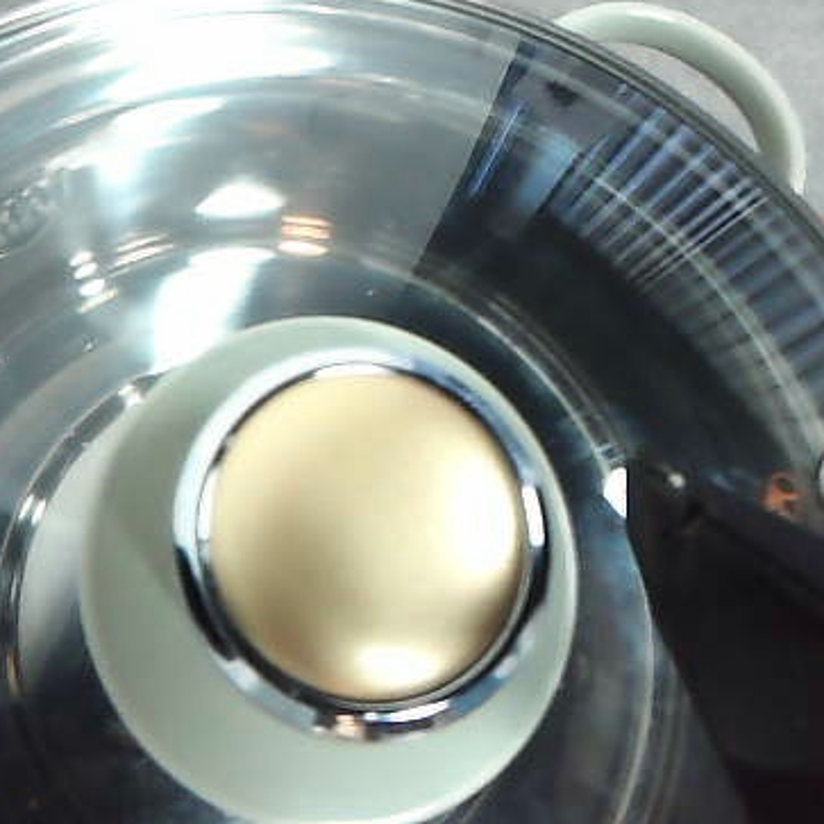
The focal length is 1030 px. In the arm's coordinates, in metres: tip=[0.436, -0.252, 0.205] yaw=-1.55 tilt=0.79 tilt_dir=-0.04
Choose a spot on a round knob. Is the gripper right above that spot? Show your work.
Round knob: pixel (366, 527)
Going straight down, the gripper lands at: (279, 489)
Offset right in the picture ≈ 0.010 m
Offset up in the picture ≈ -0.006 m
Picture right, in the arm's axes = (cos(yaw), sin(yaw)) = (cos(-1.55), sin(-1.55)) = (0.021, -1.000)
Picture up, in the arm's axes = (-sin(yaw), cos(yaw)) = (1.000, 0.021)
Move = offset right × picture right + offset up × picture up = 0.010 × (0.021, -1.000) + (-0.006) × (1.000, 0.021) = (-0.006, -0.010) m
Goal = tip + move = (0.436, -0.252) + (-0.006, -0.010) = (0.430, -0.262) m
Length of the move = √((-0.006)² + (-0.010)²) = 0.012 m
Lined up (within 0.02 m)? 0.012 < 0.02, so yes
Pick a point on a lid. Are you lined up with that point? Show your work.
Lid: pixel (135, 171)
Going straight down, the gripper lands at: (279, 489)
Offset right in the picture ≈ -0.028 m
Offset up in the picture ≈ 0.088 m
Picture right, in the arm's axes = (cos(yaw), sin(yaw)) = (cos(-1.55), sin(-1.55)) = (0.021, -1.000)
Picture up, in the arm's axes = (-sin(yaw), cos(yaw)) = (1.000, 0.021)
Move = offset right × picture right + offset up × picture up = -0.028 × (0.021, -1.000) + 0.088 × (1.000, 0.021) = (0.087, 0.030) m
Goal = tip + move = (0.436, -0.252) + (0.087, 0.030) = (0.523, -0.222) m
Length of the move = √(0.087² + 0.030²) = 0.092 m
Lined up (within 0.02 m)? 0.092 ≥ 0.02, so no
